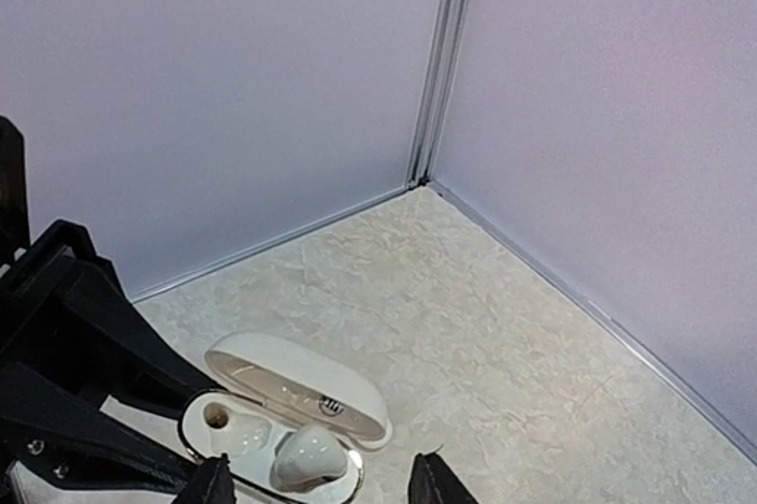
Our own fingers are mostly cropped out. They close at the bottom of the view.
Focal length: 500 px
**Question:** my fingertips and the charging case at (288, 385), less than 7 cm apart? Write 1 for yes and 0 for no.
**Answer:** 1

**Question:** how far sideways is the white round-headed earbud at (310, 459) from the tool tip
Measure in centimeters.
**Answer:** 0.2 cm to the left

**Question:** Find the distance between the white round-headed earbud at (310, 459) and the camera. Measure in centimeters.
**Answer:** 11.8 cm

